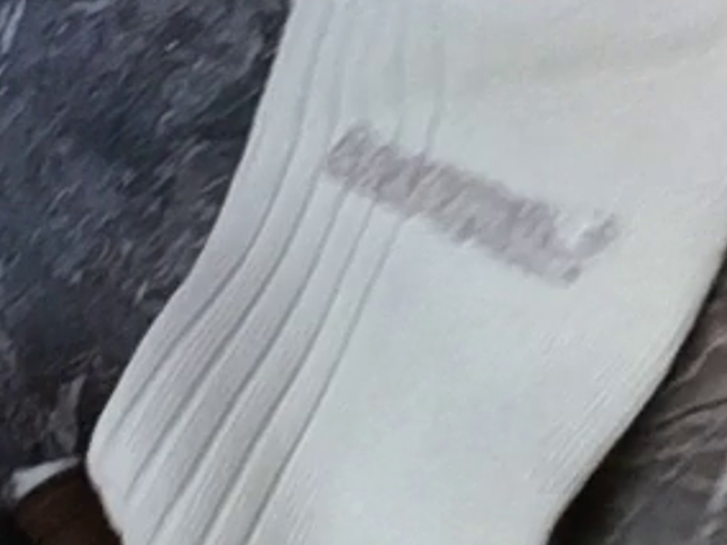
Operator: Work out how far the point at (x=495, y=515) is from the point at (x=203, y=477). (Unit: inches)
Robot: That's roughly 2.0 in.
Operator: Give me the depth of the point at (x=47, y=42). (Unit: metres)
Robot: 0.209 m or so.
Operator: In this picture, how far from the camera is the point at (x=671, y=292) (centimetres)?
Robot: About 9.7 cm from the camera.
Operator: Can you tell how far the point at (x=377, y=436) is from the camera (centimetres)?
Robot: 11.6 cm from the camera.
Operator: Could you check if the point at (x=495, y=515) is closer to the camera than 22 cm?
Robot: Yes.
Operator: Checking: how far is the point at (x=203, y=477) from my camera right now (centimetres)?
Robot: The depth is 13.2 cm.
